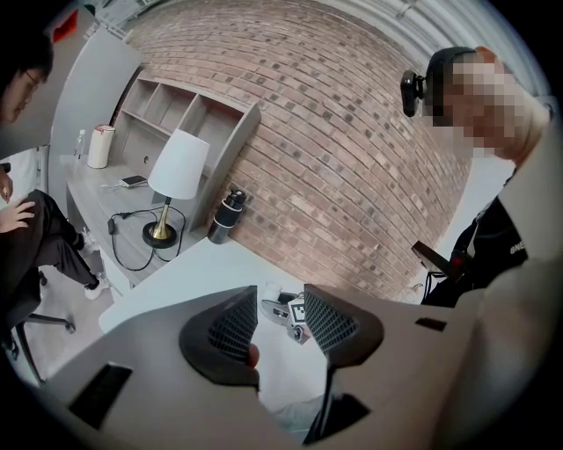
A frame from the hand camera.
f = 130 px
| closer to viewer the spot at (274, 310) vs the spot at (317, 252) | the spot at (274, 310) |
| 3D dist the spot at (274, 310) to the spot at (343, 141) | 0.720 meters |
| depth of the spot at (310, 220) | 0.621 meters |
